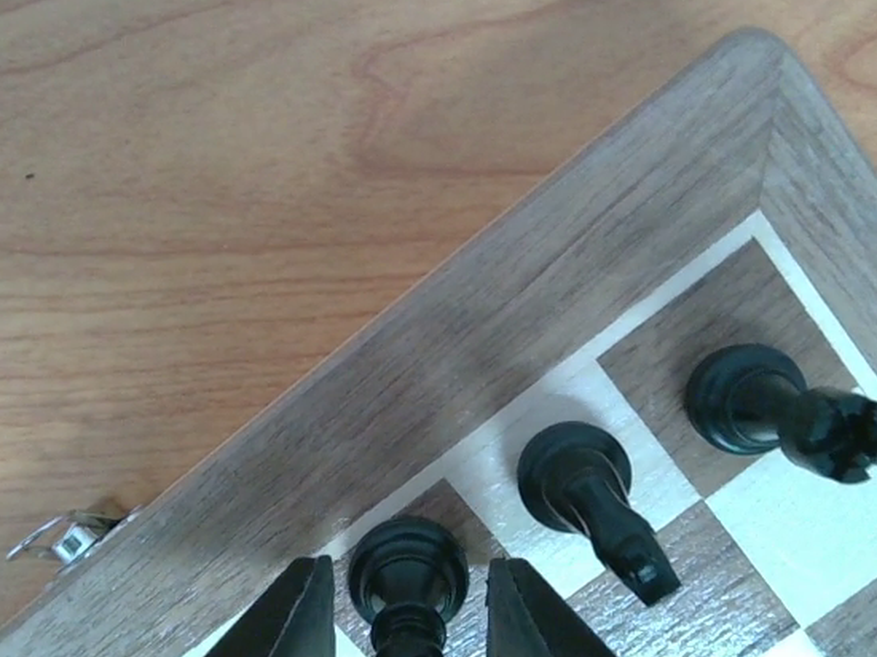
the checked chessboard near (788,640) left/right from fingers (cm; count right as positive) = 6
